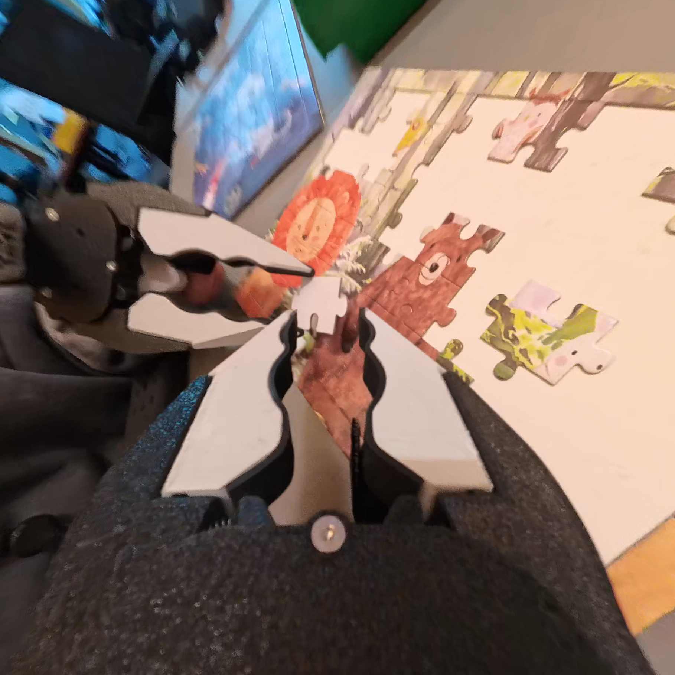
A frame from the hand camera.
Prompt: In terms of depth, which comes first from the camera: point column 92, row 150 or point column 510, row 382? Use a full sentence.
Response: From the camera's viewpoint, the closer of point column 92, row 150 and point column 510, row 382 is point column 510, row 382.

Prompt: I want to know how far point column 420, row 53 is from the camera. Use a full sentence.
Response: The distance between the lens and point column 420, row 53 is 8.3 inches.

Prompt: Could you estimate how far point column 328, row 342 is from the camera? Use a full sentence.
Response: Point column 328, row 342 lies at roughly 7.8 inches from the camera.

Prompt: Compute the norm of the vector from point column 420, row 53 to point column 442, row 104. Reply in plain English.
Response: Straight-line distance, point column 420, row 53 to point column 442, row 104: 2.3 inches.

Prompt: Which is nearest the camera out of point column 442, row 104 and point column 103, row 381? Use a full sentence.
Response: Of point column 442, row 104 and point column 103, row 381, the one in front from the camera's view is point column 442, row 104.

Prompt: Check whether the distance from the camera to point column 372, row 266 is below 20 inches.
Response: Yes

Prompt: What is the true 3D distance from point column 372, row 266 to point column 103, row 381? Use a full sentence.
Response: As the crow flies, point column 372, row 266 to point column 103, row 381 is 14.1 inches.

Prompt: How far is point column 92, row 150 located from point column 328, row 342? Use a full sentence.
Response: Point column 92, row 150 and point column 328, row 342 sit about 151.2 inches from each other.

